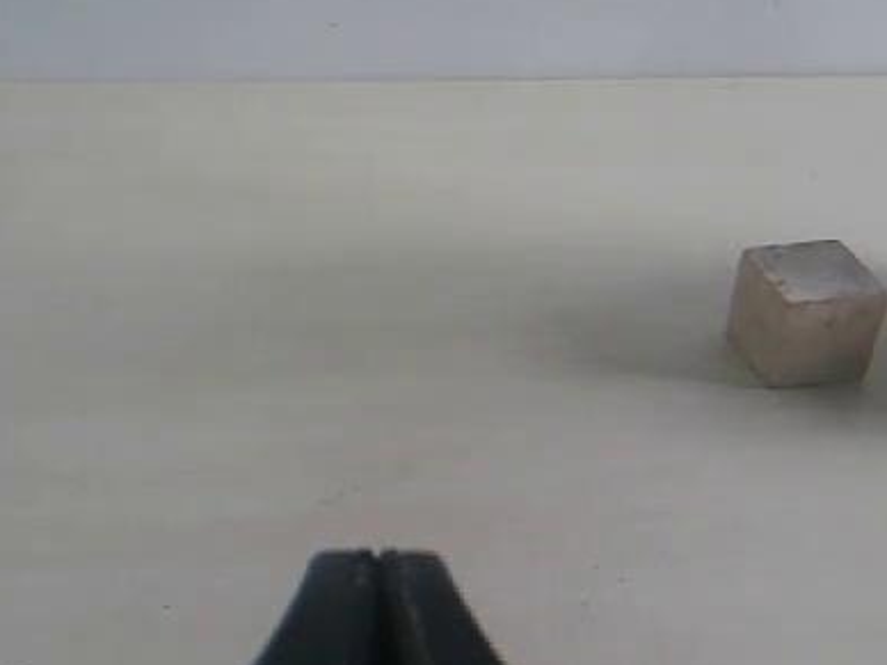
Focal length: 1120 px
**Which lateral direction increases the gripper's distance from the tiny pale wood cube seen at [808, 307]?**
left

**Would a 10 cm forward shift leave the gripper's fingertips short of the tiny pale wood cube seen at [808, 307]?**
yes

